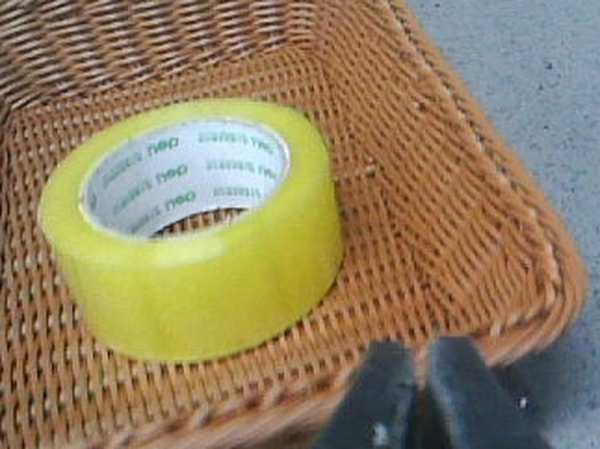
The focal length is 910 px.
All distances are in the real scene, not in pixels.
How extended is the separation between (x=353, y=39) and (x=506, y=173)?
170mm

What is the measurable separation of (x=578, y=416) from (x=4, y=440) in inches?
8.01

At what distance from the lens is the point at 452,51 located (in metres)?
0.53

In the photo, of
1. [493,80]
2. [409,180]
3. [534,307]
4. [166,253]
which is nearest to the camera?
[534,307]

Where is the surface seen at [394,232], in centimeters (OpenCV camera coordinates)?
(4.1, 0.4, 39.4)

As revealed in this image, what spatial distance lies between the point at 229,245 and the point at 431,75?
12.5 centimetres

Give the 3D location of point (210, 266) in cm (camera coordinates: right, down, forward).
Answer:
(-3.0, 1.4, 32.2)

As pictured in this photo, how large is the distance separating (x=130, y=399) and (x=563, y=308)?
16.3 centimetres

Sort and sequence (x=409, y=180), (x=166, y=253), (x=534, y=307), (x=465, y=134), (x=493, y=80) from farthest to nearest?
1. (x=493, y=80)
2. (x=409, y=180)
3. (x=465, y=134)
4. (x=166, y=253)
5. (x=534, y=307)

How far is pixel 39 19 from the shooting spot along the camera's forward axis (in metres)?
0.51

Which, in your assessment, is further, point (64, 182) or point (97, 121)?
point (97, 121)

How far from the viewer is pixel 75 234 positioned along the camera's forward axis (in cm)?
34.0

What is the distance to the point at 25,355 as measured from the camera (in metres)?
0.38

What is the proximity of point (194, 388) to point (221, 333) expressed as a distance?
2.4 centimetres

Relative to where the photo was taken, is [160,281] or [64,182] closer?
[160,281]

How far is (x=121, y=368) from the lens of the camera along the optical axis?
35.8cm

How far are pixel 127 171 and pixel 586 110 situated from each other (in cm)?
23.5

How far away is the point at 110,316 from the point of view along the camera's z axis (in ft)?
1.12

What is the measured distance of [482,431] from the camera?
0.279 ft

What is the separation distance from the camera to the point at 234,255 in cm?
32.4

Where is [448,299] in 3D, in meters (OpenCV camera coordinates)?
(0.058, 0.029, 0.354)

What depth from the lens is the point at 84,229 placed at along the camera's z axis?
1.120ft

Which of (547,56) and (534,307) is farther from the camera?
(547,56)
